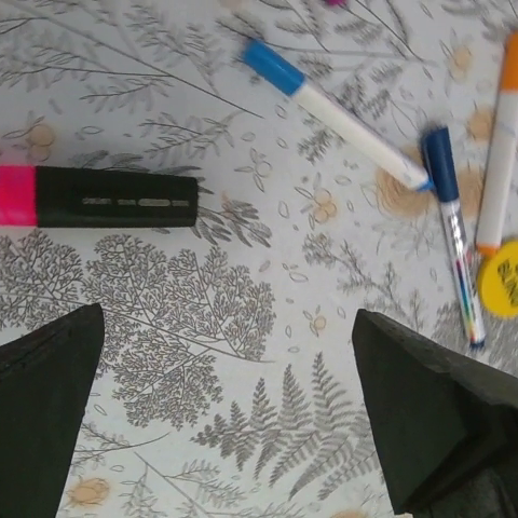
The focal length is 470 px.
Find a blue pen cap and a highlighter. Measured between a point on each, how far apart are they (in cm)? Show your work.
Blue pen cap: pixel (272, 67), depth ≈ 21.7 cm
Highlighter: pixel (46, 196), depth ≈ 20.0 cm
Difference across the image ≈ 11.7 cm
Depth difference = 21.7 - 20.0 = 1.7 cm
Total distance = √(difference across the image² + depth difference²) = √(11.7² + 1.7²) = 11.8 cm
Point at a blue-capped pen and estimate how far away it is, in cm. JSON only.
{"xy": [434, 142], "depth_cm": 24.7}
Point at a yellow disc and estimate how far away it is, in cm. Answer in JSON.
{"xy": [514, 270], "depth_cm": 28.6}
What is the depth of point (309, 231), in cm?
25.2
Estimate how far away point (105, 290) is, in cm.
23.4
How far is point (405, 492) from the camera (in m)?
0.11
